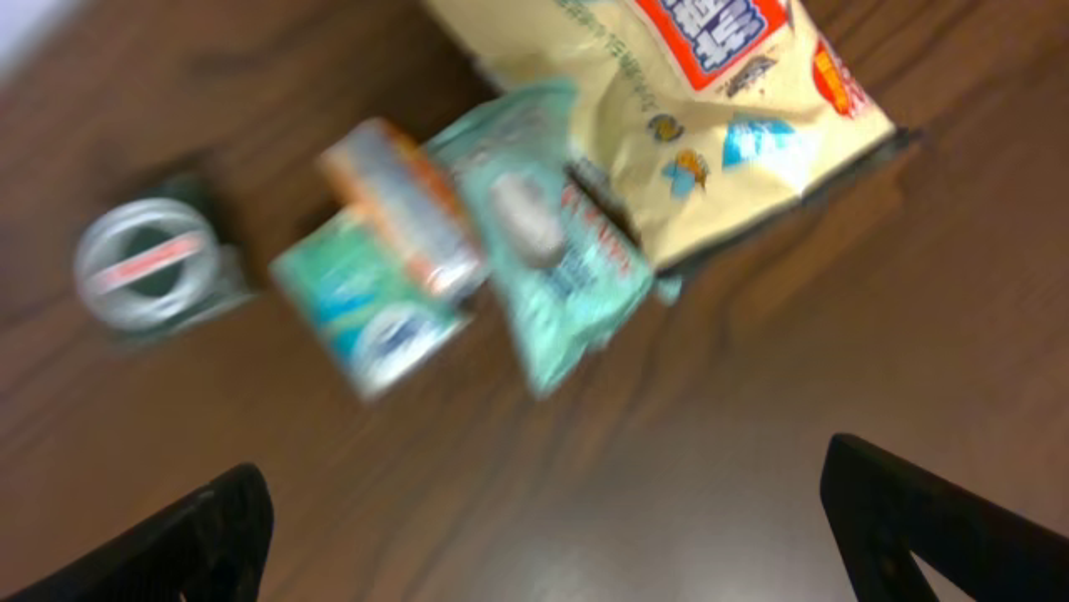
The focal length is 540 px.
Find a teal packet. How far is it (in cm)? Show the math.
Pixel: (385, 326)
Edge pixels: (317, 230), (416, 365)
Apparent size = √((416 - 317)² + (365 - 230)²) = 167 px
Physical size ≈ 7.7 cm
Depth = focal length · physical size / apparent size = 540 · 7.7 / 167 = 24.9 cm
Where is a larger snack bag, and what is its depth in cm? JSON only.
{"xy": [725, 114], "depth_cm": 21.9}
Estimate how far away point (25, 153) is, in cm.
28.5
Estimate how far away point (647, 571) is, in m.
0.262
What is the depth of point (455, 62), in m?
0.268
